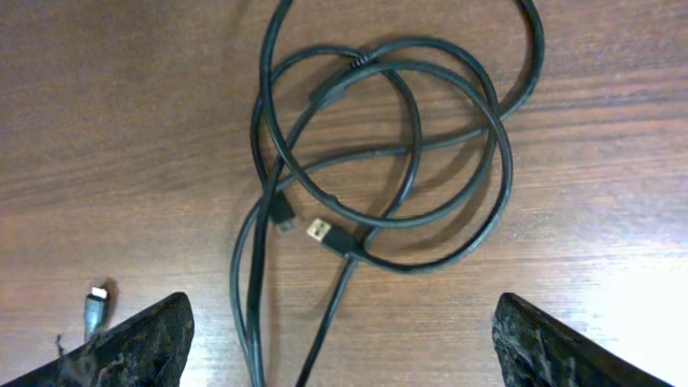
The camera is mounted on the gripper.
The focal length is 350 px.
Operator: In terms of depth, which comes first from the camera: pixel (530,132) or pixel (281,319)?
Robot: pixel (530,132)
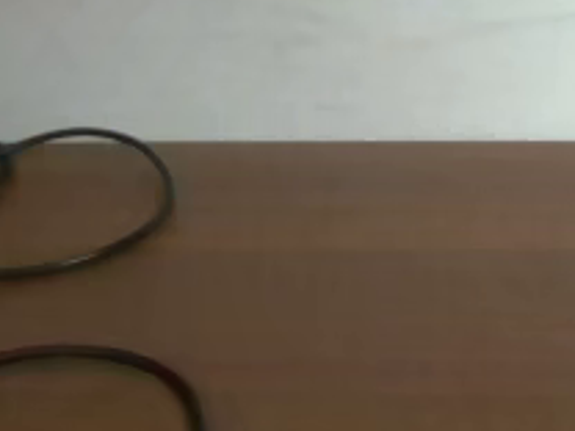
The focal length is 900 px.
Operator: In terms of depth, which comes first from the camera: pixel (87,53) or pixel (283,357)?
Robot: pixel (283,357)
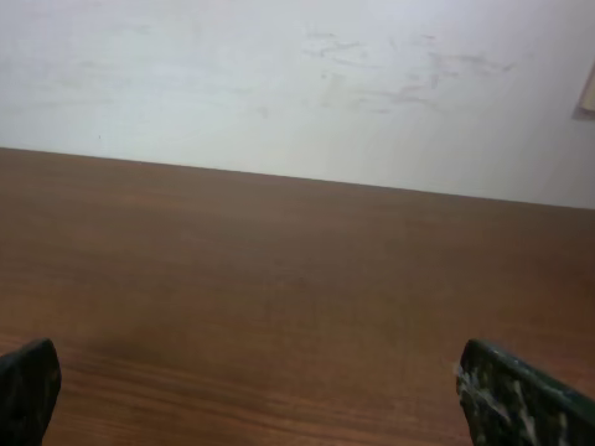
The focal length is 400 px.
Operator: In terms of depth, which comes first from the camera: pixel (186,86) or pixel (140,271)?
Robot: pixel (140,271)
